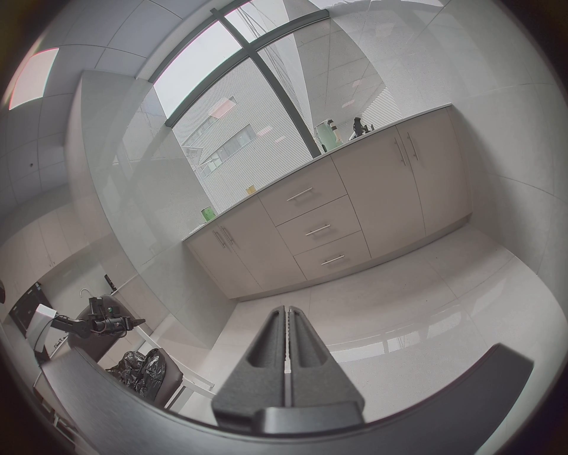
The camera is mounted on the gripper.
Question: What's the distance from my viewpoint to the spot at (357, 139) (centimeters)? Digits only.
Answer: 64.4

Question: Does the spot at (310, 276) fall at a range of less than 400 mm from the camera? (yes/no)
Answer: no

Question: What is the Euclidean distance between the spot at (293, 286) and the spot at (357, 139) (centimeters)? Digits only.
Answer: 103.3

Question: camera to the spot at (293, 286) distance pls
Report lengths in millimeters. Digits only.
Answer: 1125

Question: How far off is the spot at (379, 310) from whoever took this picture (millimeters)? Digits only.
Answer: 648

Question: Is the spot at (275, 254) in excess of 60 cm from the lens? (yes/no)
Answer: yes

